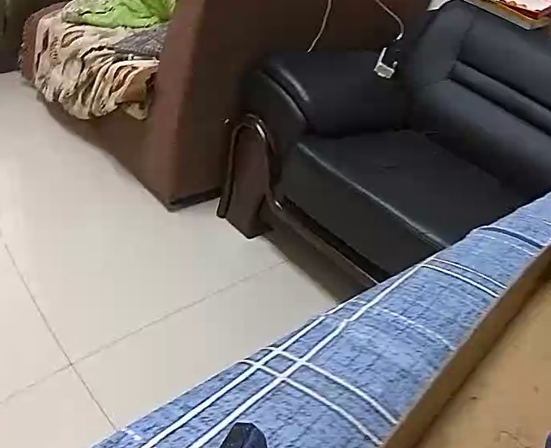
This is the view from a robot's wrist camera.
Which is farther from the spot the photo was taken from, pixel <446, 348> or pixel <205, 282>?
(A) pixel <205, 282>
(B) pixel <446, 348>
A
Tell me how far into the scene pixel <68, 52> sits, measured from the camera.
(A) 3.6 m
(B) 1.0 m
(C) 0.5 m
(D) 1.9 m
D
Estimate the distance from the camera to pixel <369, 83>.
(A) 1.5 m
(B) 3.1 m
(C) 0.7 m
(D) 6.6 m
A
Depth estimate for pixel <420, 79>, please.
(A) 0.7 m
(B) 0.2 m
(C) 1.5 m
(D) 0.3 m
C
